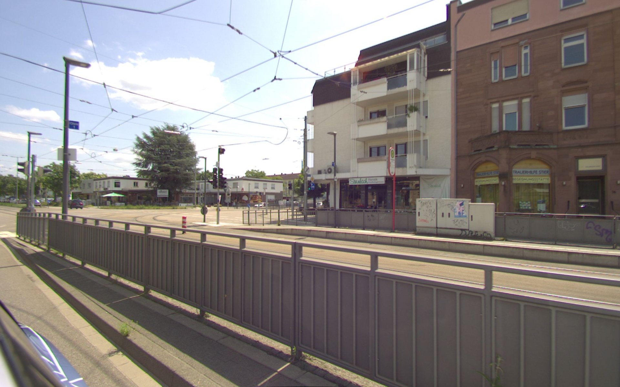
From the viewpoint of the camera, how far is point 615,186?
16.5 metres

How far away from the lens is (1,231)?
403 inches

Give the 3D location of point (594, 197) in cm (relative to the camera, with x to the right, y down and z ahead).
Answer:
(1738, 29, 1932)

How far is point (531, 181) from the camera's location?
61.9ft

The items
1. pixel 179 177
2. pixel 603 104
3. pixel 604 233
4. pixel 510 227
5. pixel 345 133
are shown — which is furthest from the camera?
pixel 179 177

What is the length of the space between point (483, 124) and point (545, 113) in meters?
3.19

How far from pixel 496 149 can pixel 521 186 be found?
8.40 ft

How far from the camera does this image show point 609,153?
16.7 m

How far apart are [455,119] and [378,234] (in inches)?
533

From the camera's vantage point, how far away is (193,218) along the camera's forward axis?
19.5 metres

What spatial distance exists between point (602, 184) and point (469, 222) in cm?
1383

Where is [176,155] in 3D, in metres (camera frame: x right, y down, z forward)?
(-28.11, -7.83, 70.42)

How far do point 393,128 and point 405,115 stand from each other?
1.35m

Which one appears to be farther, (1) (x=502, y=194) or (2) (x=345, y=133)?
(2) (x=345, y=133)

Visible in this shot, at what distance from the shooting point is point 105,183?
7999 cm

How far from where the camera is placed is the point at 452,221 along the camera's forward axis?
12.1 metres

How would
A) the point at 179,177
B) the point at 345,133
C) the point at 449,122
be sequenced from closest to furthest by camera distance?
1. the point at 449,122
2. the point at 345,133
3. the point at 179,177

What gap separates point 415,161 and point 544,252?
44.3 feet

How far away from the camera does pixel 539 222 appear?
35.2 ft

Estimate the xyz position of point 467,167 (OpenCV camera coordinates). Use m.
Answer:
(10.68, -1.62, 21.16)

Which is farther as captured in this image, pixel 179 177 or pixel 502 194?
pixel 179 177

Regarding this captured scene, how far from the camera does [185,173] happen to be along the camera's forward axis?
75929mm
